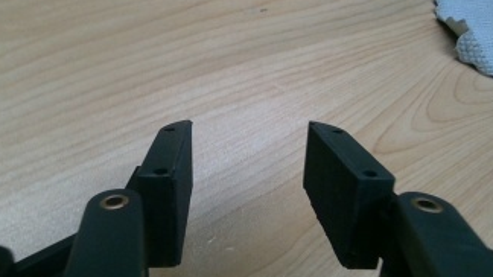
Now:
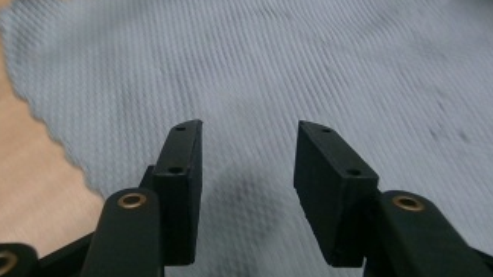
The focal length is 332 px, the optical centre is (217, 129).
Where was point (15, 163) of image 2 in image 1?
[244, 118]
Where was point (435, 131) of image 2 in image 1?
out of view
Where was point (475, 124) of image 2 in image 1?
out of view
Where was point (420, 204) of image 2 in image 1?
on the gripper
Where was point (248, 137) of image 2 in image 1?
[423, 146]
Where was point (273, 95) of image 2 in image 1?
[438, 119]
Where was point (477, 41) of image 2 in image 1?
out of view
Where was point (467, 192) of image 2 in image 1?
out of view
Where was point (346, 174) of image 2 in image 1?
on the gripper
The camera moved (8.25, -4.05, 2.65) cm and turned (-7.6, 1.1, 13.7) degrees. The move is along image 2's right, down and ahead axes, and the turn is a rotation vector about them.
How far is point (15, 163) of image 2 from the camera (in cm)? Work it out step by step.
In image 1: (244, 118)
Lens distortion: small
Corrected for the turn = (244, 118) rotated by (7.6, -1.1, -13.7) degrees = (229, 68)
Parallax in x = 229 - 15 = 214 px
Pixels from centre = 229 - 217 = 12 px
Depth = (focal length × move right - pixels from centre × move ahead) / parallax = (332 × 8.25 - 12 × 2.65) / 214 = (2739 - 31.8) / 214 = 2707.2 / 214 = 12.7 cm
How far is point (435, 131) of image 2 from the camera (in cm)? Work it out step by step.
In image 1: out of view, so can't triangulate
Depth by eye ≈ 14.2 cm
